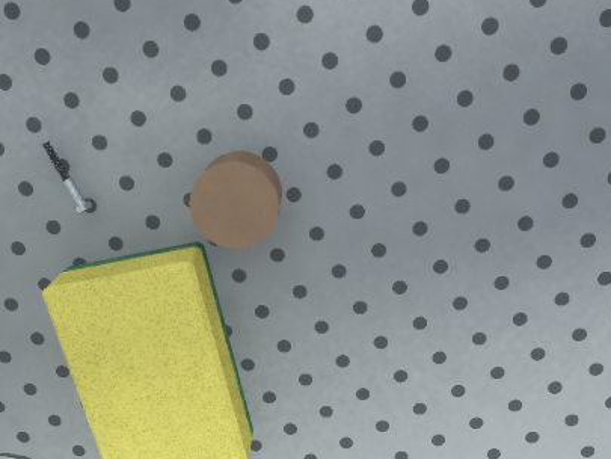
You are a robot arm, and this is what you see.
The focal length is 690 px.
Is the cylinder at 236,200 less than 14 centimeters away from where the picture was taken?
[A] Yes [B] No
B
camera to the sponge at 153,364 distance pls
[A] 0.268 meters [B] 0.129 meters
A
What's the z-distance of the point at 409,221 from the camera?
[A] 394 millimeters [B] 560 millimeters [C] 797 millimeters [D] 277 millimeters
D
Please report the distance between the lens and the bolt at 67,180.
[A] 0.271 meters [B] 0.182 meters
A
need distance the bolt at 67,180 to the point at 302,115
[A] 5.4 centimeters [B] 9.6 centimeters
B
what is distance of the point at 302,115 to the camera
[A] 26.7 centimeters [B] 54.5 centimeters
A
